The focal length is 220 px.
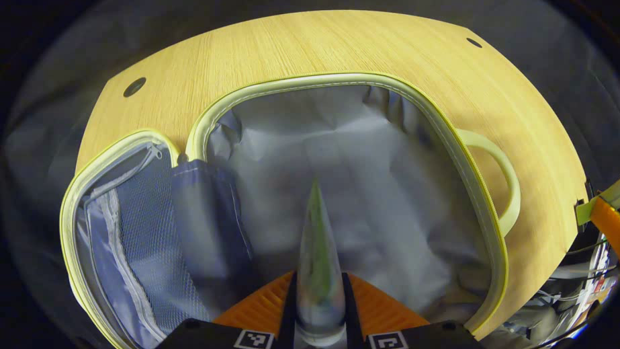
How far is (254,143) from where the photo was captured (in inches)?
8.28

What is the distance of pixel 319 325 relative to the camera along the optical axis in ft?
0.281

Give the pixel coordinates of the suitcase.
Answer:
(356, 163)

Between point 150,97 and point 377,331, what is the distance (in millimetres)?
454

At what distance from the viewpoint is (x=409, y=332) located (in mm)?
56

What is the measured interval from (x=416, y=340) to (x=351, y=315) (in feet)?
0.125

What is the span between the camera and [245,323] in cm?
7.2

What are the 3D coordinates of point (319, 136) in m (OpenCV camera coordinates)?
(0.010, -0.045, 0.223)

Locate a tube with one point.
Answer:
[318,257]

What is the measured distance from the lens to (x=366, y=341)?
0.058 meters

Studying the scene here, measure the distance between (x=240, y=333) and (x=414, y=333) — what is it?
0.230ft

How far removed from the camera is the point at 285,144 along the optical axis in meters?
0.218

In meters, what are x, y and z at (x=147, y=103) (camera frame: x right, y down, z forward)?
(-0.290, -0.149, 0.281)

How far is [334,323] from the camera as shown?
0.086 metres

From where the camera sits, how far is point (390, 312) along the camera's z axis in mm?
79
